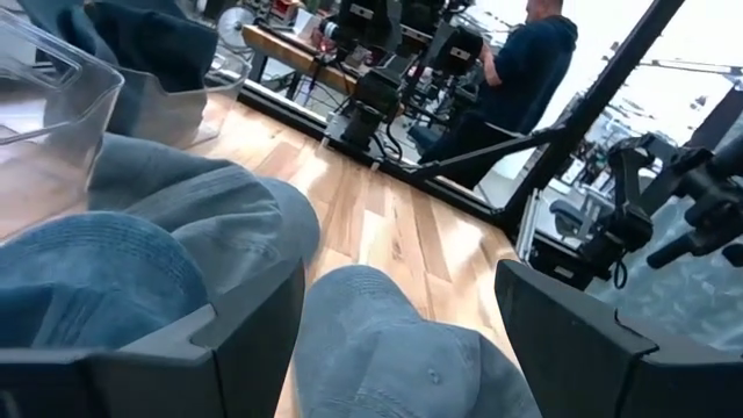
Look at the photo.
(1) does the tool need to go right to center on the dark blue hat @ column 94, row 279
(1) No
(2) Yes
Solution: (1)
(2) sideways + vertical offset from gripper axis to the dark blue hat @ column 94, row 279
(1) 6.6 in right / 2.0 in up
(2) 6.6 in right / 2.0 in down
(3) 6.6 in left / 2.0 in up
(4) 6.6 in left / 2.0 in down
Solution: (4)
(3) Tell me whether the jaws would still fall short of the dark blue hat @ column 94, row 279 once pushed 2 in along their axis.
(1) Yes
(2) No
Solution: (1)
